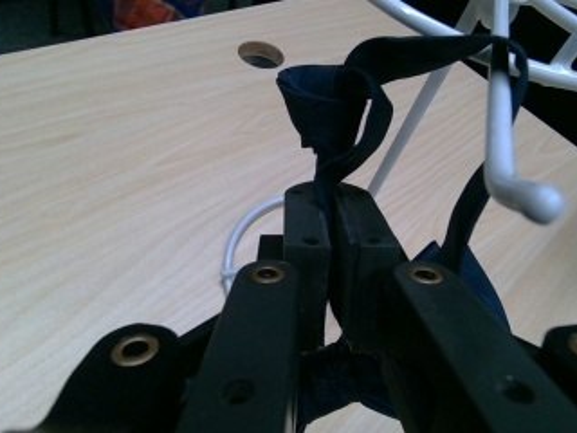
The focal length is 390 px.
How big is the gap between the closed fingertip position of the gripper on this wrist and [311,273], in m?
0.029

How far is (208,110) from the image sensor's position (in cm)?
34.9

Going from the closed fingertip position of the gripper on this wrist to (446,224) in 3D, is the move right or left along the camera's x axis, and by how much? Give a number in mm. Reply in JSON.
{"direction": "right", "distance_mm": 122}

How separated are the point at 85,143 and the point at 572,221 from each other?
0.441m

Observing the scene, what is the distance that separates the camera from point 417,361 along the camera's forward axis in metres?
0.066

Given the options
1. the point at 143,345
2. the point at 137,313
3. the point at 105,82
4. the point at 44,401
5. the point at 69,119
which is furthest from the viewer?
the point at 105,82

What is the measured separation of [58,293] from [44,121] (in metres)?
0.148

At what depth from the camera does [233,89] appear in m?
0.374

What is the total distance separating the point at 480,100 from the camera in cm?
46.2

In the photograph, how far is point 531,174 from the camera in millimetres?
401

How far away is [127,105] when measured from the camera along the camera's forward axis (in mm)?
332

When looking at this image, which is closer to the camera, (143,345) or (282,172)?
(143,345)

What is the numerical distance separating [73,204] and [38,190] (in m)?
0.026

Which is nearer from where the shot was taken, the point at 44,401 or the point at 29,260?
the point at 44,401

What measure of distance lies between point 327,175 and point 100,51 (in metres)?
0.350

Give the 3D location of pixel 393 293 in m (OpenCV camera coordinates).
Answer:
(0.020, 0.015, 0.075)

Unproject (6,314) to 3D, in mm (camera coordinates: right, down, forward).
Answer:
(-157, 55, 218)

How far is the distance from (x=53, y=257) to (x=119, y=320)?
0.060 metres

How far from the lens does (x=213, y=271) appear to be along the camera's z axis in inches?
10.24

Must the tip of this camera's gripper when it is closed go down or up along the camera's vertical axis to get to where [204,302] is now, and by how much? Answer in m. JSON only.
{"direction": "down", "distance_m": 0.047}

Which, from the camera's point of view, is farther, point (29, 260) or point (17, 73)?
point (17, 73)

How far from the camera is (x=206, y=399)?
50 mm

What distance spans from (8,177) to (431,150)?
356 mm

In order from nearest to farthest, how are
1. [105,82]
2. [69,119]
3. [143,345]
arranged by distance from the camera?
1. [143,345]
2. [69,119]
3. [105,82]

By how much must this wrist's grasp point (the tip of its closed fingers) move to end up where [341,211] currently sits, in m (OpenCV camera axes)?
(0.000, -0.008, -0.016)

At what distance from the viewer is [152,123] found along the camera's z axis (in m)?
0.326

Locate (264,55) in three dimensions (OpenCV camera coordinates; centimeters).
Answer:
(-2.6, -17.4, 42.1)
